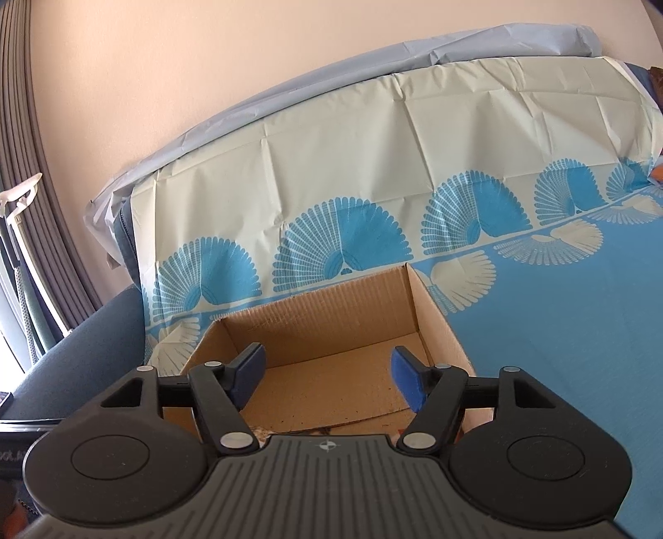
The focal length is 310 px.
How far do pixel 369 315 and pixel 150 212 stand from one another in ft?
1.919

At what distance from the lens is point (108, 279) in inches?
37.29

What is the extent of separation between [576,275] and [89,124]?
1.398 meters

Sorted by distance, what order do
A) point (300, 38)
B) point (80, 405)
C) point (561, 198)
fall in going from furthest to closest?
1. point (300, 38)
2. point (561, 198)
3. point (80, 405)

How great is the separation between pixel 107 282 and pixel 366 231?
3.205 feet

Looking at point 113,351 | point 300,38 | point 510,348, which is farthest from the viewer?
point 300,38

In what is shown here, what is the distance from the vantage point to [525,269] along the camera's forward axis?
1.565 ft

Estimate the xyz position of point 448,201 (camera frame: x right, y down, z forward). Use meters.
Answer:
(0.247, -0.157, 0.591)

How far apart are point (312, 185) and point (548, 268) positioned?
18.99 inches

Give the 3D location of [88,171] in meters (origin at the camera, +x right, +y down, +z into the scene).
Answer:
(-0.844, -0.376, 0.799)

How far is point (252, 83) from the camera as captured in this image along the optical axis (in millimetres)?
714

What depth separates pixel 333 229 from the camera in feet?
1.958

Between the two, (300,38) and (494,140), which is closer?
(494,140)

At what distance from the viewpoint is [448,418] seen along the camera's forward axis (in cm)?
6.4

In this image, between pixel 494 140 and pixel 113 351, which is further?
pixel 494 140

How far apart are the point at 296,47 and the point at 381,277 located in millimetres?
712

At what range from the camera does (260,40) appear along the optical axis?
2.188ft

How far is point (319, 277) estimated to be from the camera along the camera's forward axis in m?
0.593

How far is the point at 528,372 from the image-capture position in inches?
11.52

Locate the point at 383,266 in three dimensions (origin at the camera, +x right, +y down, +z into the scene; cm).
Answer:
(10.6, -2.2, 59.5)

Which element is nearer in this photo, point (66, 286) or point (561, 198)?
point (561, 198)

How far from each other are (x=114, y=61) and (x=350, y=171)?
92.8 cm

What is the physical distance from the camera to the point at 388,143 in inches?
23.33
